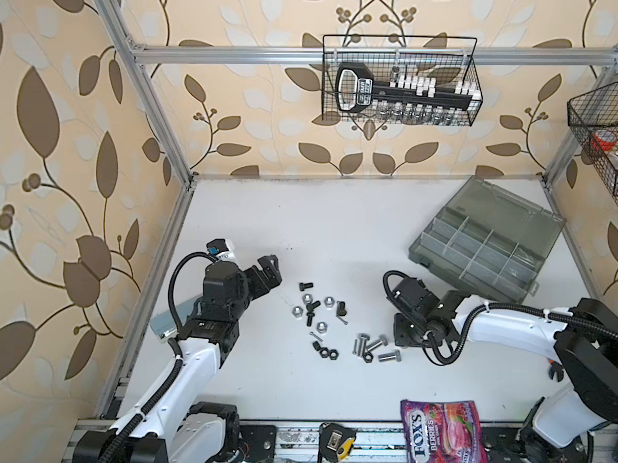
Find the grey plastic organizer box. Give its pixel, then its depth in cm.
(489, 240), 105.9 cm
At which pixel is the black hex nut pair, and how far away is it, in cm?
(324, 352), 87.9 cm
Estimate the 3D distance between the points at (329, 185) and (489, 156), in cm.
51.1
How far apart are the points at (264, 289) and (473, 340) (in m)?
0.405
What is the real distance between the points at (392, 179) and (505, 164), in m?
0.363
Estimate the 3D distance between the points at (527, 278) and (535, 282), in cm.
2.8
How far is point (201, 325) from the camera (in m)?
0.630
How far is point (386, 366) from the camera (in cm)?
85.9
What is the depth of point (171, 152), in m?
1.170
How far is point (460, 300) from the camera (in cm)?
64.1
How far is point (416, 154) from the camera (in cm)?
119.6
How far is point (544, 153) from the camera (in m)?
1.183
